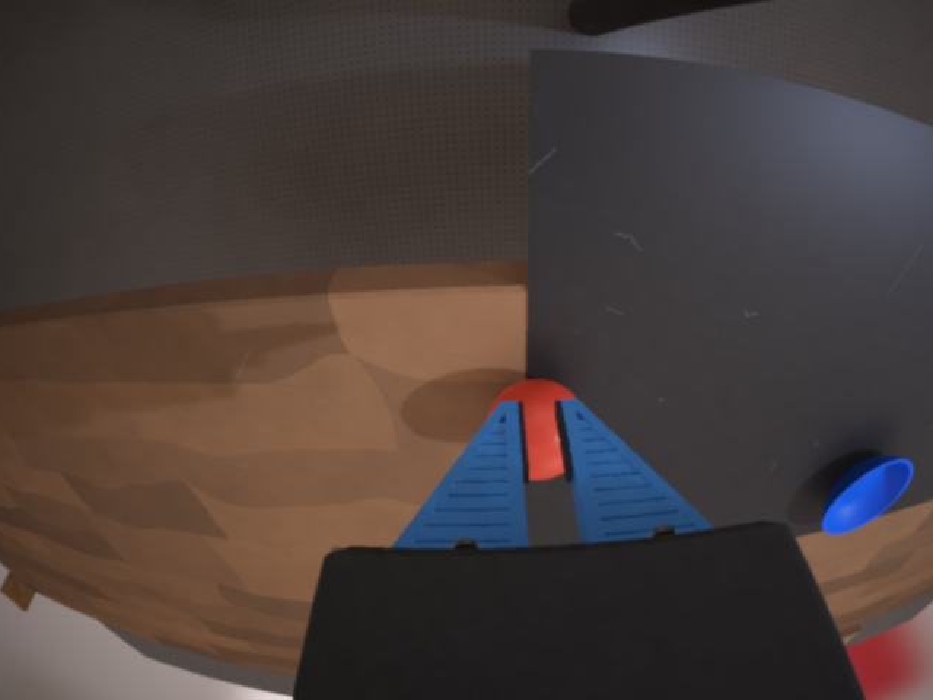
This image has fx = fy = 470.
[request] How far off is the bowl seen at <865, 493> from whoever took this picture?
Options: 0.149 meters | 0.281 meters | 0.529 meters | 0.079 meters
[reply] 0.281 meters
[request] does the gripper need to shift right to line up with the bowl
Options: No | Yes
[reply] Yes
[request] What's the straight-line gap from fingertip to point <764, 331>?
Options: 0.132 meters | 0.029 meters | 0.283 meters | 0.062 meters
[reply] 0.132 meters
